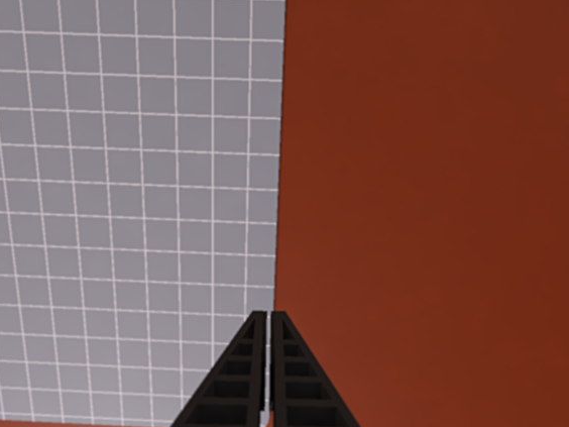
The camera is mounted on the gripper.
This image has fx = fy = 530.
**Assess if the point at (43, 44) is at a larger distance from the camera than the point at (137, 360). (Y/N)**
N

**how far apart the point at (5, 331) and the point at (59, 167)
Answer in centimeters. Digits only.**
10.6

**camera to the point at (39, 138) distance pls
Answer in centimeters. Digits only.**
26.9

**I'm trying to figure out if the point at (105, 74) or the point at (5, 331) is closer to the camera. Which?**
point at (105, 74)

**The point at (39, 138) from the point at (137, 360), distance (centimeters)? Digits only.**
13.5

